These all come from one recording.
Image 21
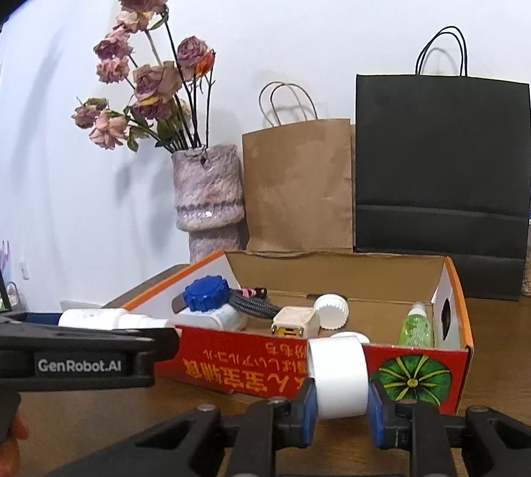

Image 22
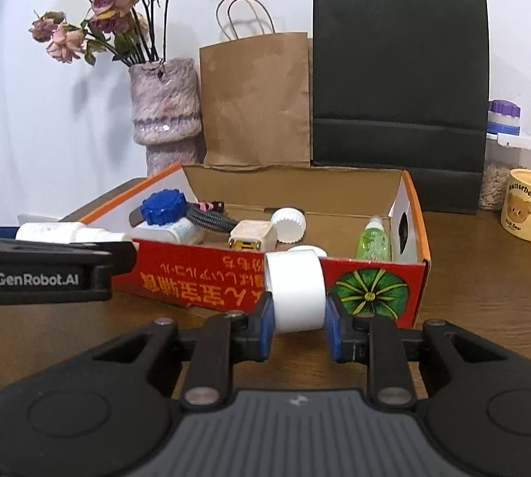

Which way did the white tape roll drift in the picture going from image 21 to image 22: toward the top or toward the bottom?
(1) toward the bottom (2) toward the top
(2) toward the top
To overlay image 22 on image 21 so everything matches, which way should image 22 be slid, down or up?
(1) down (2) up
(1) down
